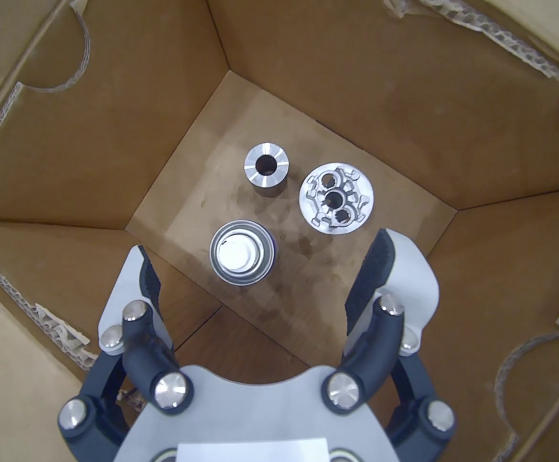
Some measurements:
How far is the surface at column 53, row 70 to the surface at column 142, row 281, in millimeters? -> about 136 mm
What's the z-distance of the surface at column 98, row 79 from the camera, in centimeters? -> about 13.6 cm
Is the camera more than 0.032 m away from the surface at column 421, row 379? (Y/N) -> Y
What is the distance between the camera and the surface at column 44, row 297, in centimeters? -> about 10.8 cm
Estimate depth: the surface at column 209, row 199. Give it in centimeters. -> about 24.7 cm
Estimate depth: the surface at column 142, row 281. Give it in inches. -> about 3.6 in
